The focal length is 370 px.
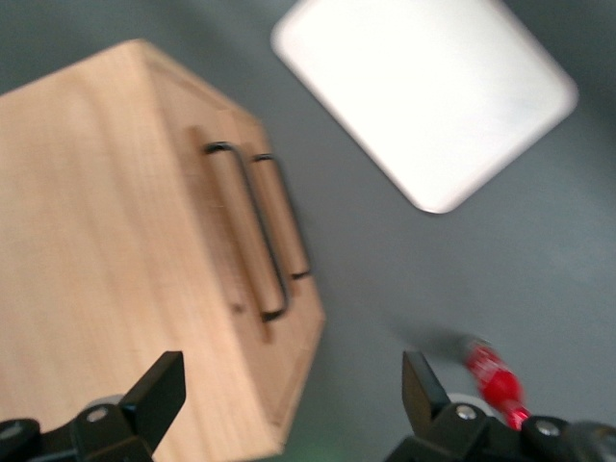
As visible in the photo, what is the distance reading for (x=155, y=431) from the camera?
0.383ft

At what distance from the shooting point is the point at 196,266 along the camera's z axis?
28.3cm

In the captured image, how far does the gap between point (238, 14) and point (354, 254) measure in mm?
428

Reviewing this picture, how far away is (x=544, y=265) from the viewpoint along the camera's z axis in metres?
0.56

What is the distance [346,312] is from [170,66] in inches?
17.51

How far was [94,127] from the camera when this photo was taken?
0.29 meters

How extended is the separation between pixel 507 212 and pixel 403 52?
28.9 centimetres

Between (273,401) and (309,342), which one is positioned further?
(309,342)

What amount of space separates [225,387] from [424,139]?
452 millimetres

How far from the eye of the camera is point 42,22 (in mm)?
641

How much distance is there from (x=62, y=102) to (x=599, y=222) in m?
0.68

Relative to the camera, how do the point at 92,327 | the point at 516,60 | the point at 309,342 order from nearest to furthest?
the point at 92,327
the point at 309,342
the point at 516,60

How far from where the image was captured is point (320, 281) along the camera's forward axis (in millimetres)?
619

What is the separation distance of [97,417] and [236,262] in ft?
0.76

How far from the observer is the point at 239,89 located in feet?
1.98

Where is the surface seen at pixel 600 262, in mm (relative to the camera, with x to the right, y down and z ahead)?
(430, 46, 549)

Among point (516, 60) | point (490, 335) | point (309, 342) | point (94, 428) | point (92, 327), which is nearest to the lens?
point (94, 428)

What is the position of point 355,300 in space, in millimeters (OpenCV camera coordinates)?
(72, 114, 614)

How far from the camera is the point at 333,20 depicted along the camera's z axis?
0.57 metres

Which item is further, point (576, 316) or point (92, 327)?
point (576, 316)

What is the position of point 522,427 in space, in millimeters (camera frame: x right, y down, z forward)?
(54, 50, 94)

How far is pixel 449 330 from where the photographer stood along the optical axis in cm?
59.5
